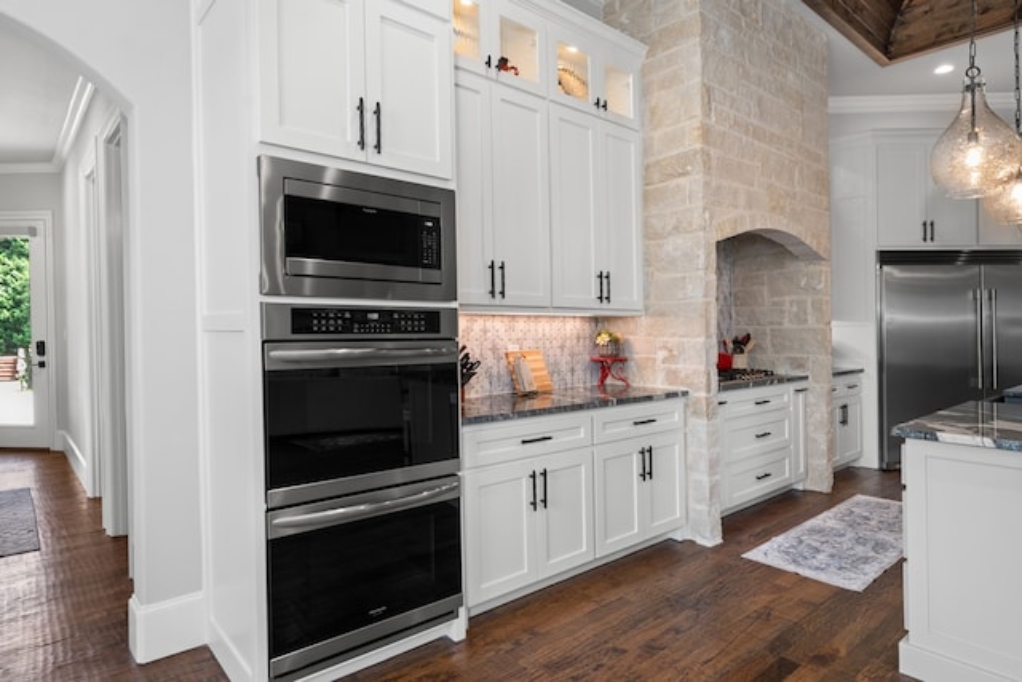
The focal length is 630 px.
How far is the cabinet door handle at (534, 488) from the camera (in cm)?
289.5
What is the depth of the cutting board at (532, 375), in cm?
367.8
